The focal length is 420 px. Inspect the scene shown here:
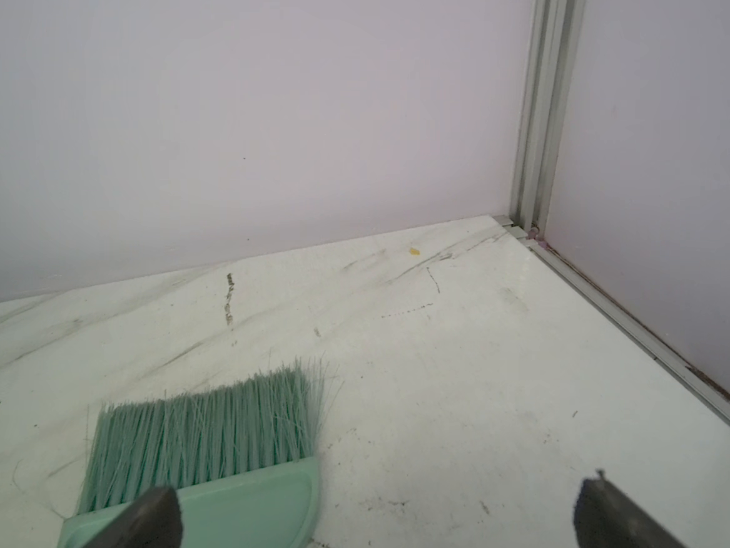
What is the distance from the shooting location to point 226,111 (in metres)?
0.371

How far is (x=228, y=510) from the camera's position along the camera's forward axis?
0.208 m

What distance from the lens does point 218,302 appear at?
355 mm

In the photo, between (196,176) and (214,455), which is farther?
(196,176)

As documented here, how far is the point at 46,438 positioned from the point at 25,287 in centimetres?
20.3

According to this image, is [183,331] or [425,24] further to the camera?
[425,24]

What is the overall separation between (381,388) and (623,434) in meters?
0.141

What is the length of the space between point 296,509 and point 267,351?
117 millimetres

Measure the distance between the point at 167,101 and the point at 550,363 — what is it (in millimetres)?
356

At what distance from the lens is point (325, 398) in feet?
0.886

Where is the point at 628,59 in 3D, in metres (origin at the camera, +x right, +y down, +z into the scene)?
(0.219, -0.167, 0.342)

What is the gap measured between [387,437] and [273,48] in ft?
0.997

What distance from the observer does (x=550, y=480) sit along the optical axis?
21.8 cm

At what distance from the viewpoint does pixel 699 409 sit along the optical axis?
24.8cm

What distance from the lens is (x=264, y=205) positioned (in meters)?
0.420

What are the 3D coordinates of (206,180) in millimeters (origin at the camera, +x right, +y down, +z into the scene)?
(-147, -82, 394)

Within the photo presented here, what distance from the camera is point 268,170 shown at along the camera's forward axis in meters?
0.404

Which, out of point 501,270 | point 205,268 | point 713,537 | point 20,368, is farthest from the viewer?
point 205,268

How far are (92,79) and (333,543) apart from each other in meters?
0.356

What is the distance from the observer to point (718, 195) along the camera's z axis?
29.3cm

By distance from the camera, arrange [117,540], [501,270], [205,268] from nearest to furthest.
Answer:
[117,540]
[501,270]
[205,268]

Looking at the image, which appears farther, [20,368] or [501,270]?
[501,270]

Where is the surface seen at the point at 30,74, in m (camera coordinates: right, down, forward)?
(-0.254, -0.143, 0.322)
